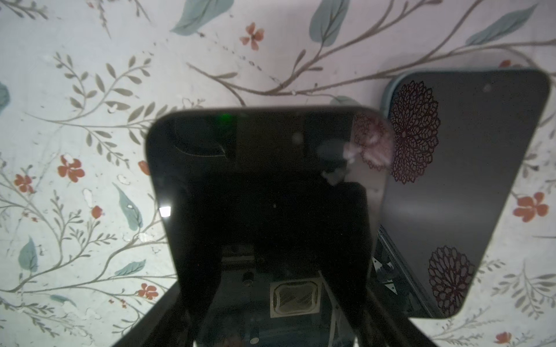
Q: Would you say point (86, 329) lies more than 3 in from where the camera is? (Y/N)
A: Y
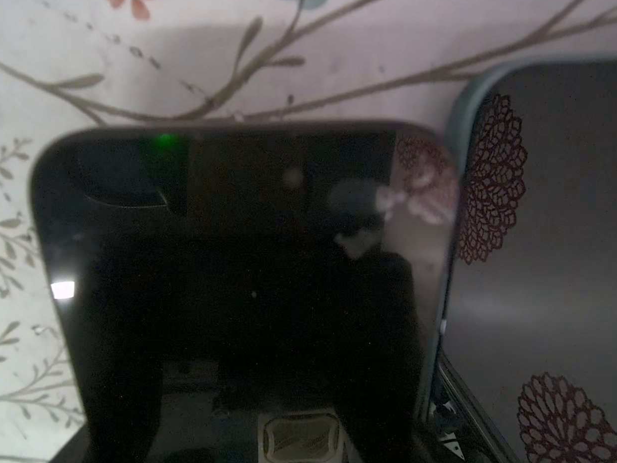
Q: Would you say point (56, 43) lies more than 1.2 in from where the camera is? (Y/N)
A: Y
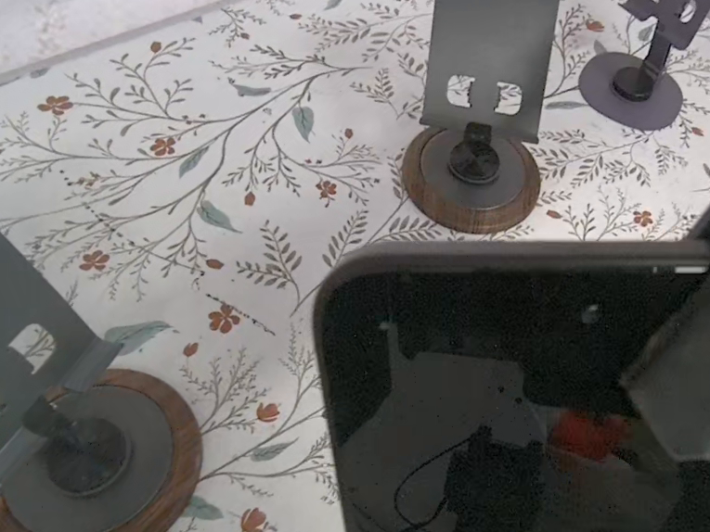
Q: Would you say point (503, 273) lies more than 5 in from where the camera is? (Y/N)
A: N
